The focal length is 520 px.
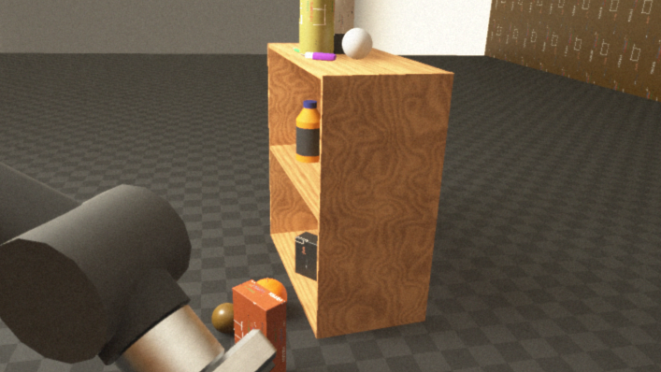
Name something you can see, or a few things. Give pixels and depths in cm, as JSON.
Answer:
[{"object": "ball", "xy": [223, 318], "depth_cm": 96.0}, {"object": "box", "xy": [272, 323], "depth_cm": 77.3}, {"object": "can", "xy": [317, 21], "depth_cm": 97.7}]

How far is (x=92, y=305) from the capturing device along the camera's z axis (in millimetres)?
375

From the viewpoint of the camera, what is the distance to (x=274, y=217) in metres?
1.362

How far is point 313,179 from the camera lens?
1073 millimetres

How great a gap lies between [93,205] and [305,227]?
3.219 ft

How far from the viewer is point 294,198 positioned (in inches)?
53.56

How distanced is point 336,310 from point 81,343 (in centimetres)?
62.3

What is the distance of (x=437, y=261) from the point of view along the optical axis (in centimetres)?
127.9

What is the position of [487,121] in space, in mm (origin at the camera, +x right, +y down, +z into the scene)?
(801, -325, 2666)

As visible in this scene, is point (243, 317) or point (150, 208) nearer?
point (150, 208)

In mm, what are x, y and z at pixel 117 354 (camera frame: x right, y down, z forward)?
(-167, 132, 406)

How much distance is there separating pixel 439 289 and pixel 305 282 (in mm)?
300

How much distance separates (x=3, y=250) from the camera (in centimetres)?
38.2

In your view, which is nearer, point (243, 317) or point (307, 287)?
point (243, 317)

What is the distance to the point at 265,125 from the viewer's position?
2459mm

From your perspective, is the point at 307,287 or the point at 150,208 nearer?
the point at 150,208

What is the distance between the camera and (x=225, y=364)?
1.396 ft

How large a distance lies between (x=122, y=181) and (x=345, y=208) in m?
1.087
